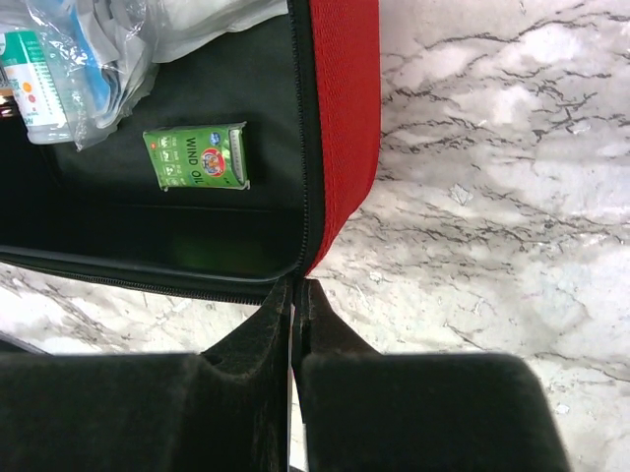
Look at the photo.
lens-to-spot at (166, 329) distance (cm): 32.4
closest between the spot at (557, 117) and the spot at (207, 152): spot at (557, 117)
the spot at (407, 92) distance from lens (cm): 18.2
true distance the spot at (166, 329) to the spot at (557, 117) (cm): 30.8
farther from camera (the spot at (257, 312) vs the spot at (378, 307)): spot at (378, 307)
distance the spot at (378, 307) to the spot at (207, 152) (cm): 13.3
